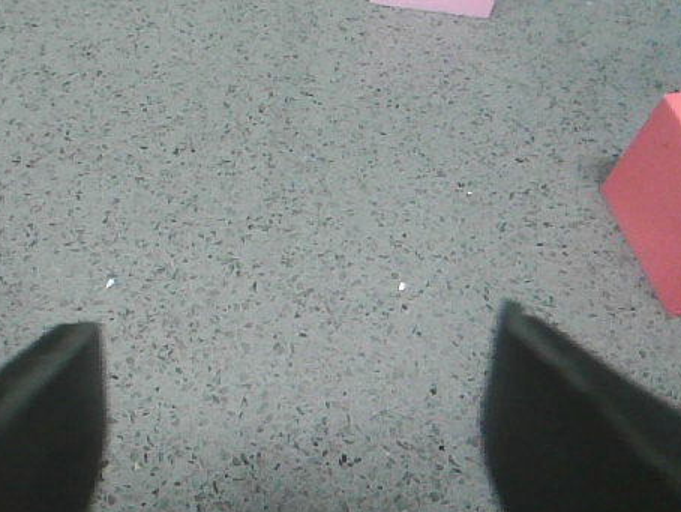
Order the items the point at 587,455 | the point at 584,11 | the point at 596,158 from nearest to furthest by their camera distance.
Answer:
the point at 587,455
the point at 596,158
the point at 584,11

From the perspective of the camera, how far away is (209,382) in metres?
0.26

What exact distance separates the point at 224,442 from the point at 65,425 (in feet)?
0.53

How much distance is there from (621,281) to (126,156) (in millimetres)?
207

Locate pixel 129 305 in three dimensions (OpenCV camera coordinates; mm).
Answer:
(-78, 18, 269)

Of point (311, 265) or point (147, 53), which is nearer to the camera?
point (311, 265)

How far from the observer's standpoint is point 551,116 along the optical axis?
345 mm

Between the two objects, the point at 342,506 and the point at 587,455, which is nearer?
the point at 587,455

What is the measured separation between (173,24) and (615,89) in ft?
0.71

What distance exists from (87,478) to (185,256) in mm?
188

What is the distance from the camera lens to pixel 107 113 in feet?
1.03

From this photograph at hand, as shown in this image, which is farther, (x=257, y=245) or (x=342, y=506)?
(x=257, y=245)

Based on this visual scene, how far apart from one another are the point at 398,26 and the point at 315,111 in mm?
74

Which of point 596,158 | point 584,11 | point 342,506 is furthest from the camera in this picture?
point 584,11

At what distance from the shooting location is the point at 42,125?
0.31 m

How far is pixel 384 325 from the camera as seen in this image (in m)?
0.28

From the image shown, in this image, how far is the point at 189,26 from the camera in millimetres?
349

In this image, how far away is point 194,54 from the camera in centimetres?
34.0

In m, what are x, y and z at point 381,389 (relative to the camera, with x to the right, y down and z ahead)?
(0.014, 0.047, 0.265)

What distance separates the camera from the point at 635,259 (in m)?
0.31

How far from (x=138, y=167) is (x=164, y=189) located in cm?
1.6

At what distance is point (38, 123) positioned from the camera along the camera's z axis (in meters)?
0.31

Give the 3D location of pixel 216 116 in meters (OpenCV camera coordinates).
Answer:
(-0.055, -0.062, 0.322)
